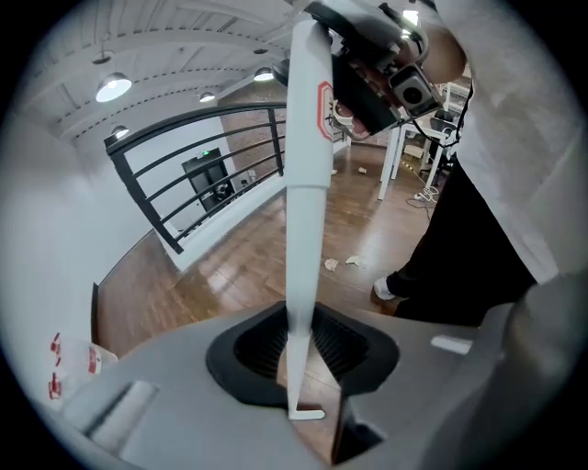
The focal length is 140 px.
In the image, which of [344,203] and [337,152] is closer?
[344,203]

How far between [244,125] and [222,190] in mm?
3075

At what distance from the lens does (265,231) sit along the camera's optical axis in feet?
3.627

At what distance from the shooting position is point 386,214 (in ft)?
3.630

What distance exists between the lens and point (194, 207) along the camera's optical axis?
4.916 metres

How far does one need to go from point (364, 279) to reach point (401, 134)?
5.643ft

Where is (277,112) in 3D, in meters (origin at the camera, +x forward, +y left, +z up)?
(3.712, 0.618, 4.058)

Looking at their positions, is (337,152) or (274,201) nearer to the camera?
(274,201)

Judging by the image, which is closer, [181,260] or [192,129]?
[181,260]

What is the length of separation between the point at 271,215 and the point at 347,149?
2916 mm

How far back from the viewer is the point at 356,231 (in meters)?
0.998

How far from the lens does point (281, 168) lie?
163.3 cm

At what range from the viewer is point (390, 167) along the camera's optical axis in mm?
1031

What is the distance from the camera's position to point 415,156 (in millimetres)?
2062

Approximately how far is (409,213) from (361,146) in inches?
122.13

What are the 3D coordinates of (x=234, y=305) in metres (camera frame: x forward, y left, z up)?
(0.688, 0.339, -0.396)

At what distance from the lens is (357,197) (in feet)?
4.386
